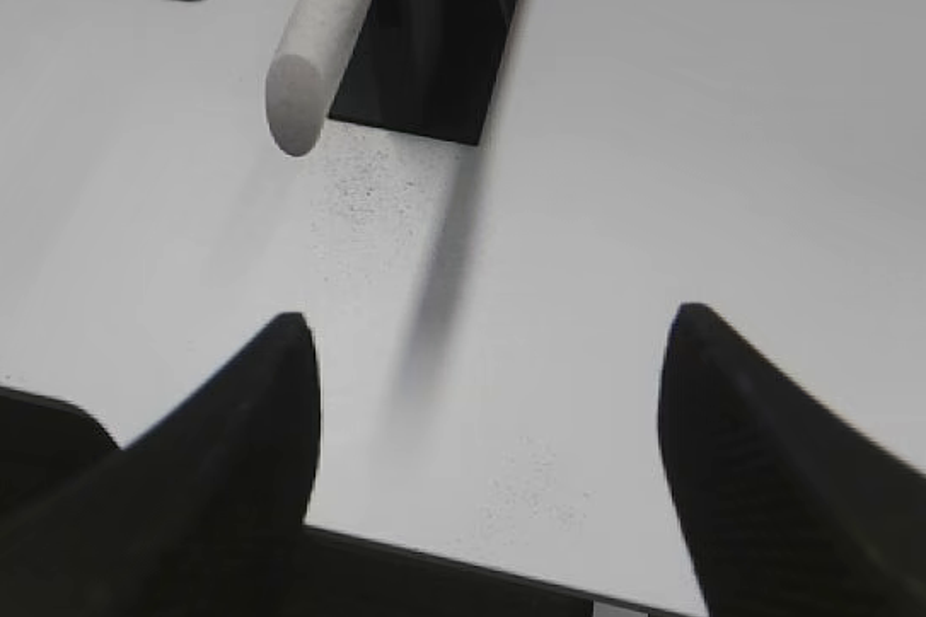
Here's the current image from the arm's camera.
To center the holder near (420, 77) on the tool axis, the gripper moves 3.1 cm left and 3.6 cm down.
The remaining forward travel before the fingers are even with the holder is 28.1 cm.
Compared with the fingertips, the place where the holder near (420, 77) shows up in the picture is higher.
